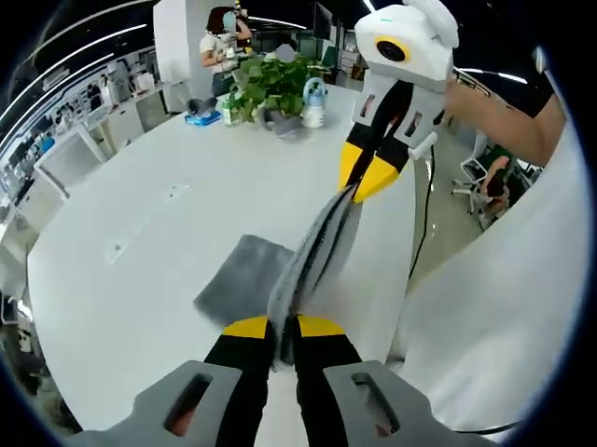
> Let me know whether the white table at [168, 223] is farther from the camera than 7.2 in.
Yes.
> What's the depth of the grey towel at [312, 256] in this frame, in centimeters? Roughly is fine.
13
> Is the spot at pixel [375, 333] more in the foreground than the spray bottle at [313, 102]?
Yes.
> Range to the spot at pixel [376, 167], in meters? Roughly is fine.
0.15
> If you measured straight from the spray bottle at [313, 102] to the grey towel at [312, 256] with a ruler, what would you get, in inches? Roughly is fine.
27
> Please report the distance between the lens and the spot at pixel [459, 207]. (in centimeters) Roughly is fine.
166
